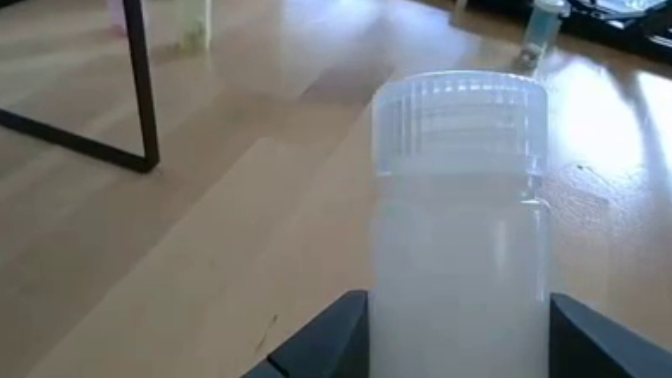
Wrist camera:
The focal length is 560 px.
camera depth of the point at (578, 317):
87 mm
distance camera to the point at (466, 200):
86 mm
the point at (592, 258) ↔ the point at (578, 317) distance:
260 mm
